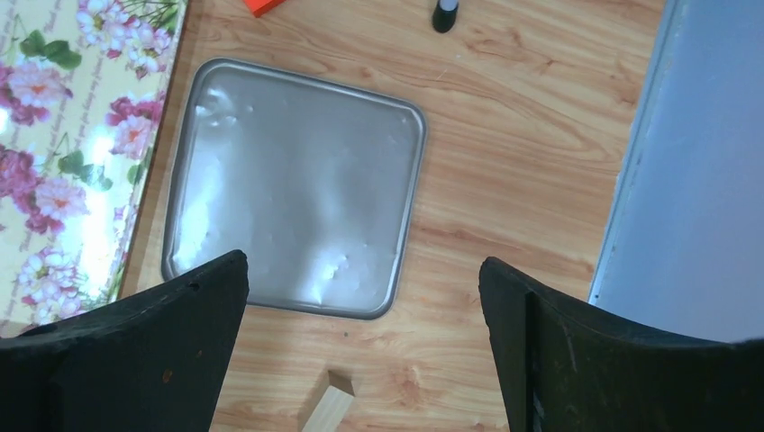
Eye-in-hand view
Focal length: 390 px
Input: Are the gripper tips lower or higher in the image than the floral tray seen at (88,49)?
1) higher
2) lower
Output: 2
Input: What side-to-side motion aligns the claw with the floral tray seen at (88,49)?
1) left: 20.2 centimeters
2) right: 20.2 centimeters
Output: 1
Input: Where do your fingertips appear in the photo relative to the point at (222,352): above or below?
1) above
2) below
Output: 1
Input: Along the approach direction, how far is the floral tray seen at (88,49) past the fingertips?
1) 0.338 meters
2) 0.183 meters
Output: 2
